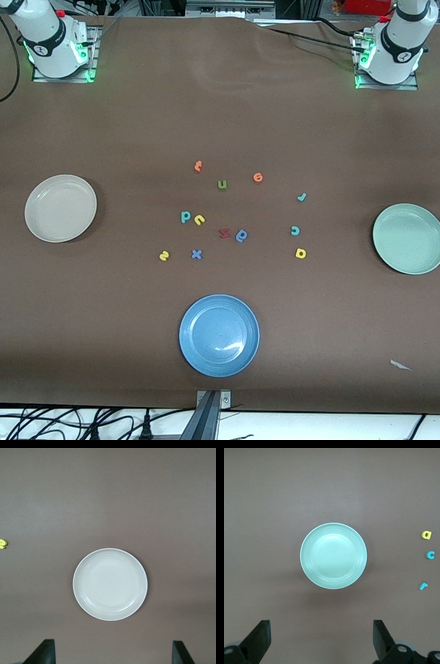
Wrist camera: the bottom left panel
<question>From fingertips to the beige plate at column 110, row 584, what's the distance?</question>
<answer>38.8 centimeters</answer>
